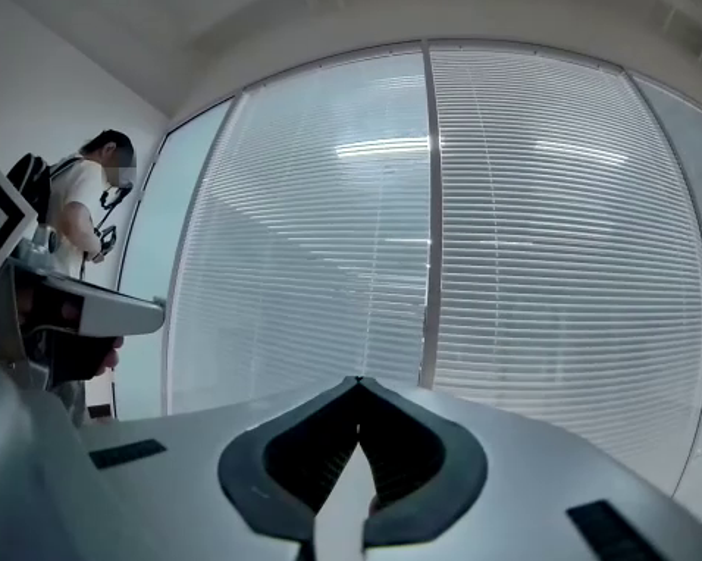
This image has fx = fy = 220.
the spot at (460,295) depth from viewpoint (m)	0.514
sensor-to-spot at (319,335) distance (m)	0.622
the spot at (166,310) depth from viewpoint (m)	0.858
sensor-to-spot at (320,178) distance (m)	0.719
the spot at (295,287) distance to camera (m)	0.676
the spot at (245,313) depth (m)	0.718
